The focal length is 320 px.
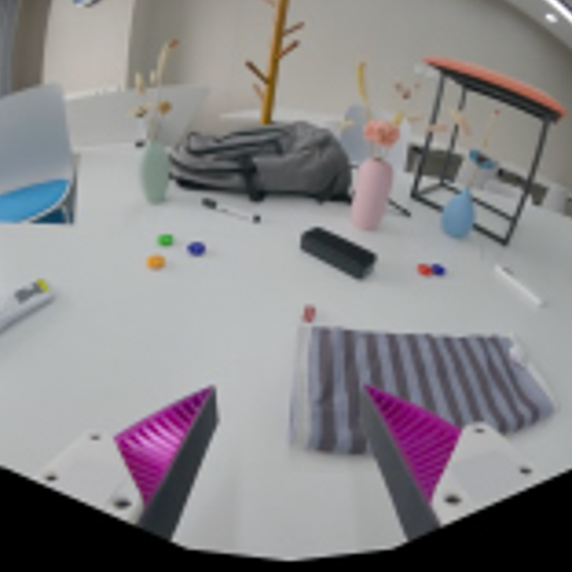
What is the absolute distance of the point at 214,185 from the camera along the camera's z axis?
28.72 inches

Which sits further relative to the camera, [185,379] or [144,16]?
[144,16]

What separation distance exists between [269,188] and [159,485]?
28.45 inches

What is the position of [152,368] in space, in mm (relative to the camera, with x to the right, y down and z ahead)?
(-146, 91, 322)

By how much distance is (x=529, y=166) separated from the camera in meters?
2.672

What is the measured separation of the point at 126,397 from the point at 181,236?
0.344m

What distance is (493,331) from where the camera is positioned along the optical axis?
1.447ft

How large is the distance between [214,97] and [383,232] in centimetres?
238.2

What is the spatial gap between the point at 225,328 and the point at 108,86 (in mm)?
2560

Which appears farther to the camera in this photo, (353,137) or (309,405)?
(353,137)

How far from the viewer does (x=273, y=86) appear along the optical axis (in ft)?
3.612

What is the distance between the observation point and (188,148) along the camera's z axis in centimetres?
71.1

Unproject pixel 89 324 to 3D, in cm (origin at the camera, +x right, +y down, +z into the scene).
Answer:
(-25.0, 5.2, 35.3)

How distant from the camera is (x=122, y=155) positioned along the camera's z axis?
0.989m

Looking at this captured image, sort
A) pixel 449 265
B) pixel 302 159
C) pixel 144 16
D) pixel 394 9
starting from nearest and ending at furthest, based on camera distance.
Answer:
pixel 449 265 → pixel 302 159 → pixel 144 16 → pixel 394 9

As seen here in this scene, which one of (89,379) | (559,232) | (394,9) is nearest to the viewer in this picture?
(89,379)

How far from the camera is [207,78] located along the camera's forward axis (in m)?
2.244

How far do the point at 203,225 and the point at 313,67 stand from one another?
2399 millimetres

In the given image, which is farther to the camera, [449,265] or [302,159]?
[302,159]

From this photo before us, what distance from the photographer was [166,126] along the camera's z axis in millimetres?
1411

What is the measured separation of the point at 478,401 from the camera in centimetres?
31.9

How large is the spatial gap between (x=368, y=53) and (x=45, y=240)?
276.9 centimetres

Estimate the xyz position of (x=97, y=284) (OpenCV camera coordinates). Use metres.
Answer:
(-0.280, 0.000, 0.417)
